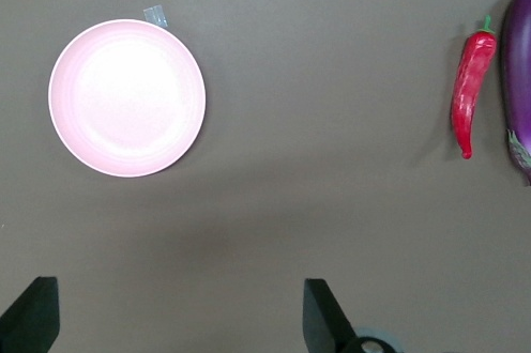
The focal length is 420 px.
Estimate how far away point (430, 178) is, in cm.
54.7
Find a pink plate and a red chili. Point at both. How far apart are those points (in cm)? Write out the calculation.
Pink plate: at (125, 86), depth ≈ 53.2 cm
Red chili: at (480, 46), depth ≈ 50.8 cm
Gap across the image ≈ 44.4 cm
Depth gap = 53.2 - 50.8 = 2.4 cm
Straight-line distance = sqrt(gap across the image^2 + depth gap^2) = sqrt(44.4^2 + 2.4^2) = 44.5 cm
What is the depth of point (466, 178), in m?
0.55
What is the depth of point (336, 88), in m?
0.54
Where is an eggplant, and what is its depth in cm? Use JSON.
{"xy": [522, 27], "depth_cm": 49.8}
